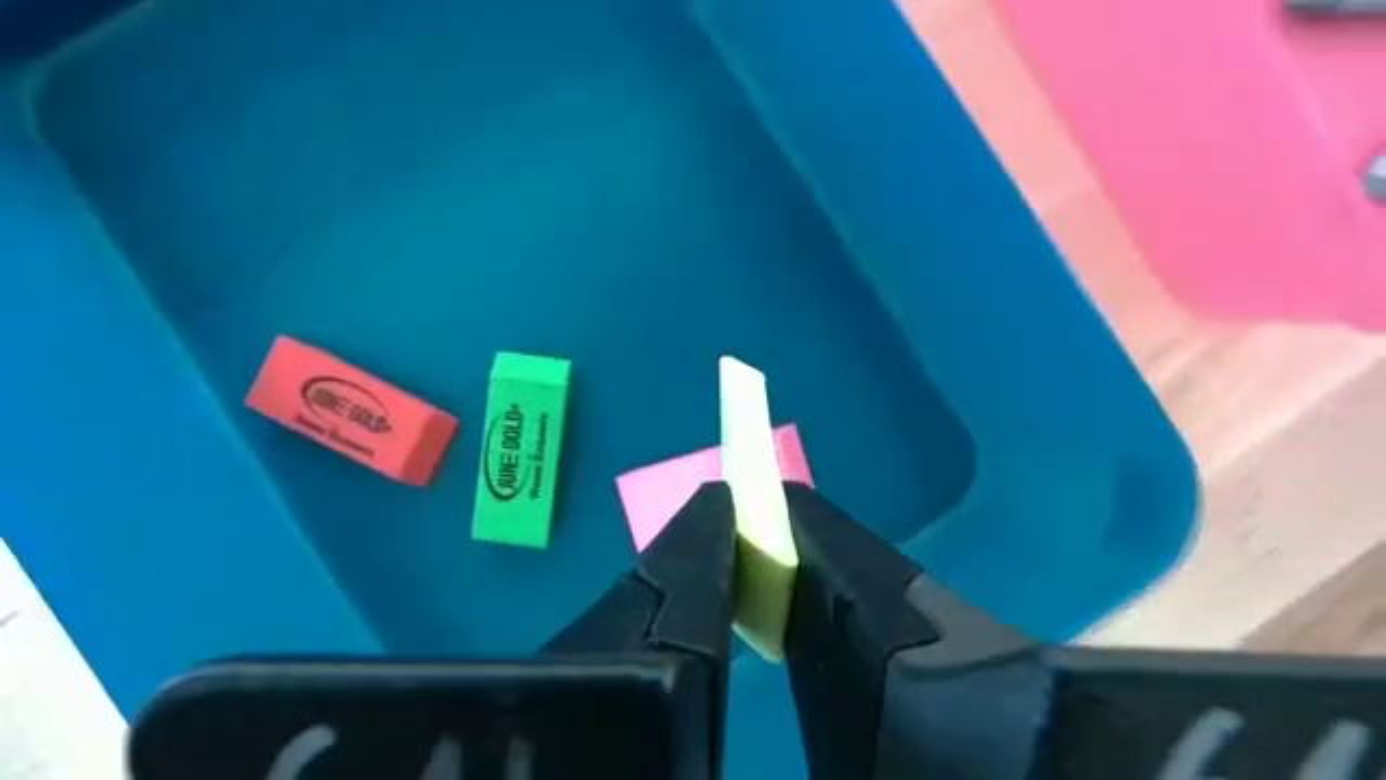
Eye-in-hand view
In this photo, with respect to the red eraser at 349,408, does the yellow eraser at 746,453 appear left or right?
A: right B: left
A

In camera-relative terms, what left/right, up/down and forward/back movement carries the pink eraser at 659,488 to the position of the yellow eraser at 746,453? A rough figure will do.
1 inch right, 1 inch up and 3 inches back.

Which is it for the green eraser at 520,447 to reach the yellow eraser at 746,453: farther from the camera, or closer to it?
A: closer B: farther
A

in the frame, does the yellow eraser at 746,453 sit left or right of the green eraser at 520,447?
A: right B: left
A

